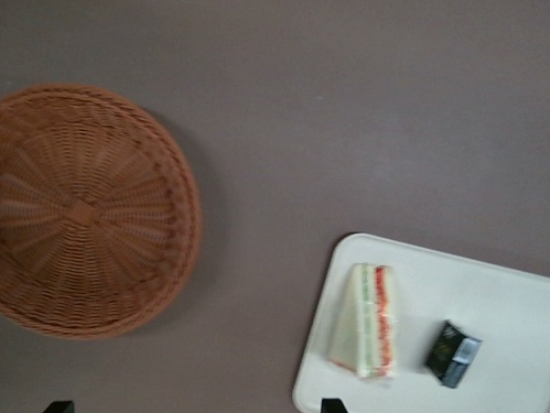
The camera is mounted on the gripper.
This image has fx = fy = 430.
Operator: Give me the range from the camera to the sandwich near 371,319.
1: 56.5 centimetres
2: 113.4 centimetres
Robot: 1
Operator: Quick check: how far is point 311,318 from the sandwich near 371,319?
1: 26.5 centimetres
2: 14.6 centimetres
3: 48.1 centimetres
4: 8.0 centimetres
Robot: 4
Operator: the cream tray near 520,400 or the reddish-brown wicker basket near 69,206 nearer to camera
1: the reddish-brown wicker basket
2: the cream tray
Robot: 1
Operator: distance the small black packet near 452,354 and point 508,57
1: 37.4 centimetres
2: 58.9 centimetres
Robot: 1
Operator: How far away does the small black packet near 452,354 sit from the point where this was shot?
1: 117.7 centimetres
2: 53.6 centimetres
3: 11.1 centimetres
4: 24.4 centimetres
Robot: 2
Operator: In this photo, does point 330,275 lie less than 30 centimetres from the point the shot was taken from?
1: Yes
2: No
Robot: 2
